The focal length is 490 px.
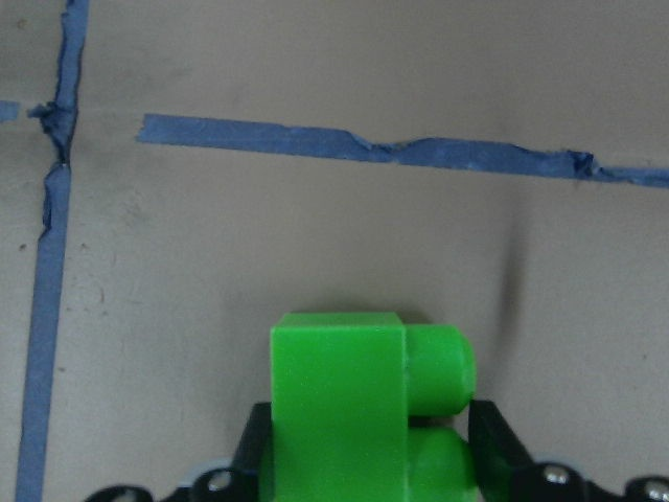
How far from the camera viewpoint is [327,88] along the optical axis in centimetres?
16.5

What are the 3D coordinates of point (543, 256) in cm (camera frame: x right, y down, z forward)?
(6.9, 0.1, 16.2)

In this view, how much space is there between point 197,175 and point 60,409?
0.10 metres

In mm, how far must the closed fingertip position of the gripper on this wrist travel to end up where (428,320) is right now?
40

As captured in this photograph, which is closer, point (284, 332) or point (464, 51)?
point (284, 332)

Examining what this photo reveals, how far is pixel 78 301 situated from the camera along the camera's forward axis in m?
0.17

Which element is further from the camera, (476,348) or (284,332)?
(476,348)

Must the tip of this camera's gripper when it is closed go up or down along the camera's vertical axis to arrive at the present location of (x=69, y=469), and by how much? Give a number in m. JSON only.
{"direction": "down", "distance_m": 0.020}

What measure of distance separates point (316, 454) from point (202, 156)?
0.342ft

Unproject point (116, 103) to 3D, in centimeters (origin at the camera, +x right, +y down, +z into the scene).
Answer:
(-7.7, -5.3, 17.0)

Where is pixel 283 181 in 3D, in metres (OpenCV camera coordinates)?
(-0.018, -0.025, 0.167)

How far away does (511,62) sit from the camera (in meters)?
0.16

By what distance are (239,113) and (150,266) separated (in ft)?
0.20

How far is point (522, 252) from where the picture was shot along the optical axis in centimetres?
16.2

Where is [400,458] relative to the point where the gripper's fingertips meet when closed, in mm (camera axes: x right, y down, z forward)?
(6, 0, -24)

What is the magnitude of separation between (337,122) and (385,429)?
0.10m

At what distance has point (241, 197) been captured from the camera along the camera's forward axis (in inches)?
6.62

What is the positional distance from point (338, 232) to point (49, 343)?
0.11 metres

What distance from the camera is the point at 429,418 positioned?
158mm

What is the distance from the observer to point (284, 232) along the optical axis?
0.17 meters

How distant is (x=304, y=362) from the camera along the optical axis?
0.14 meters

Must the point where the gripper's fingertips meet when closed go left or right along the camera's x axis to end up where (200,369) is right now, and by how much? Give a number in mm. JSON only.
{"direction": "left", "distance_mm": 60}

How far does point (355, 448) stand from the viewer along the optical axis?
13.6 cm

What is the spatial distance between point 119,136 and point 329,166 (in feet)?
0.25
